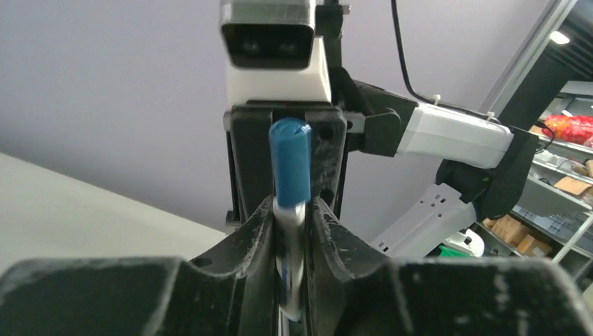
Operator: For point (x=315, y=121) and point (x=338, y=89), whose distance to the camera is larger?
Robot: point (x=338, y=89)
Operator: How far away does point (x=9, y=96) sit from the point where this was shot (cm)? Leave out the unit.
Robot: 57.8
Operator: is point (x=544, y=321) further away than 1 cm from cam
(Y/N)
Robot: Y
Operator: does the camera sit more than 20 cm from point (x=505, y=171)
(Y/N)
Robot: Y
